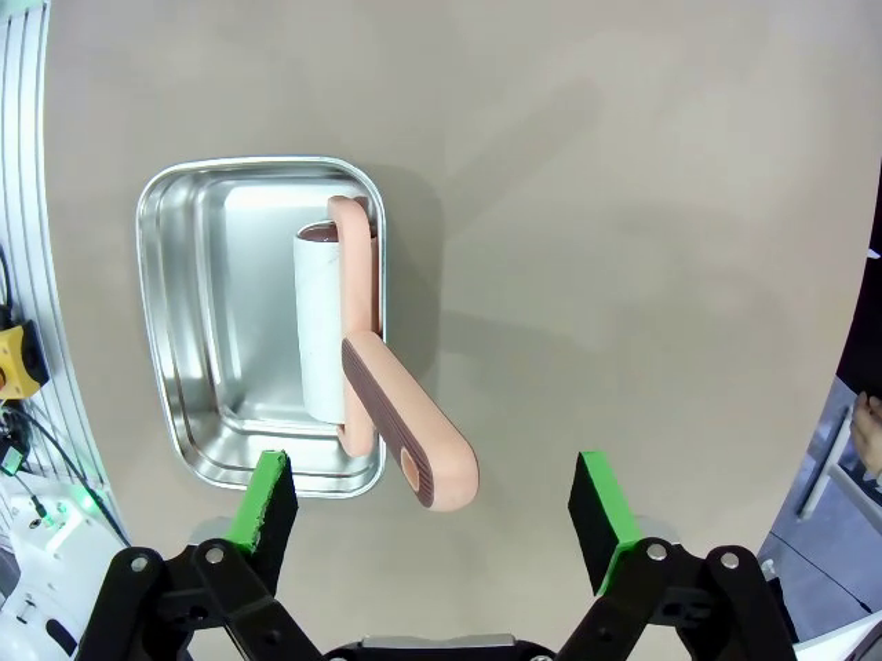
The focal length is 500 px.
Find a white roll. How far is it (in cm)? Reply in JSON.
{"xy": [317, 248], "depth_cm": 23.4}
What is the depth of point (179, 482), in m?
0.340
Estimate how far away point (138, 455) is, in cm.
33.0
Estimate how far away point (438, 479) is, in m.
0.146
